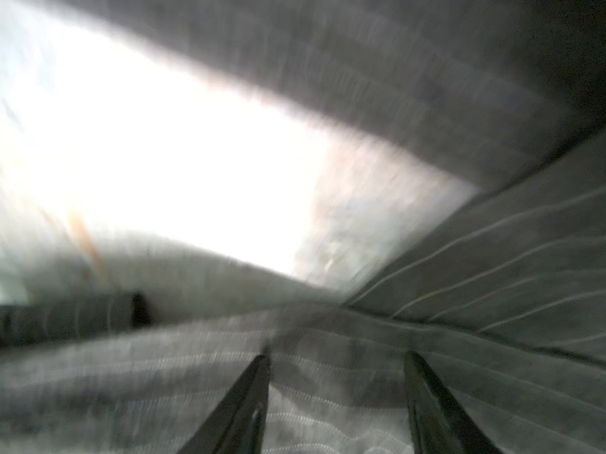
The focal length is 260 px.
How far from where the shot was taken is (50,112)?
0.090 meters

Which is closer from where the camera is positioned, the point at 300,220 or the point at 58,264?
the point at 300,220

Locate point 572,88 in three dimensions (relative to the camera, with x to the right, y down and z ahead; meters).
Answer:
(0.063, -0.030, 0.052)

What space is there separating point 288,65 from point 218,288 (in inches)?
2.99

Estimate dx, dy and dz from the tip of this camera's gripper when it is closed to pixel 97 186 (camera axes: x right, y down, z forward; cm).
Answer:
(-8.1, -6.2, 0.3)

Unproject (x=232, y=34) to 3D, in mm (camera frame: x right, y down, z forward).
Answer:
(-17, -44, 64)

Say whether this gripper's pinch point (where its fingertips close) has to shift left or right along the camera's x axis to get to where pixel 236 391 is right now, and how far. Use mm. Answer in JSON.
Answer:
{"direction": "left", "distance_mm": 30}

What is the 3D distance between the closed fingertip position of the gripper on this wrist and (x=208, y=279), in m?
0.055

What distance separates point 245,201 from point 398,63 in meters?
0.056

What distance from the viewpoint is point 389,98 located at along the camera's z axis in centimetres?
6.0

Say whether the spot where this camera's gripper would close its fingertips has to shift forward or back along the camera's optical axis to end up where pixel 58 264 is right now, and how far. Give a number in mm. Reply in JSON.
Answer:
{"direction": "forward", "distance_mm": 23}

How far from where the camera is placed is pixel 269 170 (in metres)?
0.079

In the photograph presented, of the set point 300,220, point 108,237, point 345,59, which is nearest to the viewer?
point 345,59

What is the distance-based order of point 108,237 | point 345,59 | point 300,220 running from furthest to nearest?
1. point 108,237
2. point 300,220
3. point 345,59

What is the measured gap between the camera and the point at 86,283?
0.116 metres

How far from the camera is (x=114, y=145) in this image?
0.291 feet

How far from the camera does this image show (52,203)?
105 millimetres

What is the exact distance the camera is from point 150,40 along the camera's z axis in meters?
0.071

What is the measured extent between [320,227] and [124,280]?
84 mm

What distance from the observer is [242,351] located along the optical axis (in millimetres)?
96

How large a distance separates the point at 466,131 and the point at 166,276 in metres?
0.111

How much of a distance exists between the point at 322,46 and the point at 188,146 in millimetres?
49

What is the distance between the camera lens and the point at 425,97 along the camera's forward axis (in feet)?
0.191

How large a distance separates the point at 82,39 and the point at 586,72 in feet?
0.422

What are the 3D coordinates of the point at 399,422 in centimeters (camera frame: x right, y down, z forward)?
(3.6, 6.7, 9.1)

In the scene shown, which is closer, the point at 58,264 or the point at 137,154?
the point at 137,154
